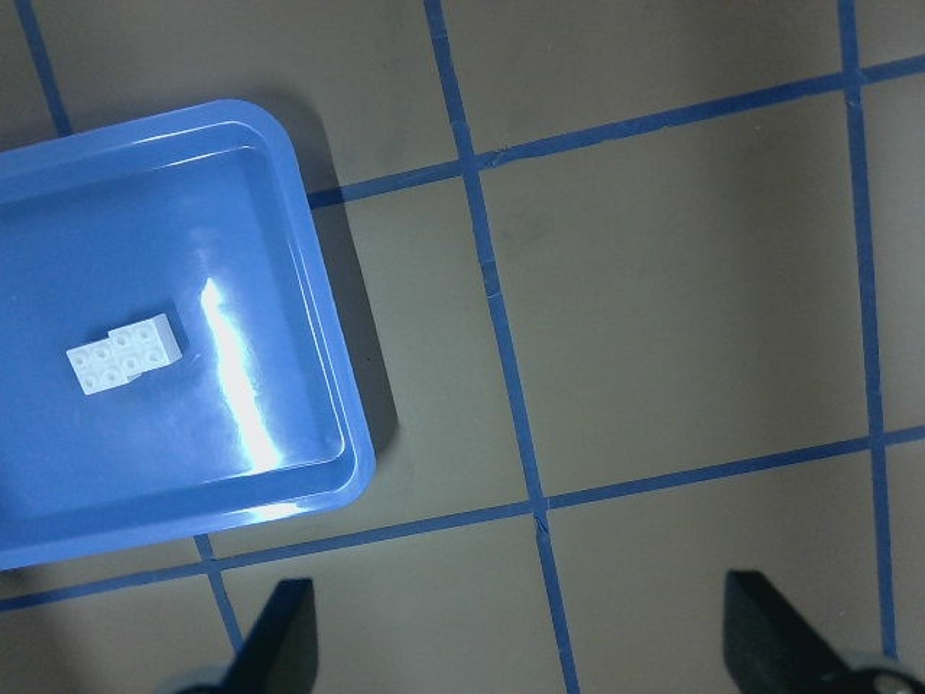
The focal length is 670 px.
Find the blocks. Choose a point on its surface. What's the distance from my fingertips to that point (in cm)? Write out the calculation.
Where the fingertips would meet: at (514, 589), depth: about 16.0 cm
Blocks: at (127, 353), depth: about 43.8 cm
Ahead = object depth - fingertip depth = 43.8 - 16.0 = 27.8 cm
Right of the fingertips: about -23.2 cm
Down from the fingertips: about -5.3 cm
Total distance = sqrt(ahead^2 + right^2 + down^2) = sqrt(27.8^2 + (-23.2)^2 + (-5.3)^2) = 36.6 cm
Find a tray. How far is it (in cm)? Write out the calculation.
Pixel: (343, 405)
Edge pixels: (111, 126), (192, 535)
Span in the image = sqrt((192 - 111)^2 + (535 - 126)^2) = 417 px
Real span: about 26.8 cm
Depth = focal length * real span / span in the image = 670 * 26.8 / 417 = 43.1 cm
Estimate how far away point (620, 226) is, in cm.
43.2
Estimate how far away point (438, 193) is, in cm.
42.9
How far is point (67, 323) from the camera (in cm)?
45.6
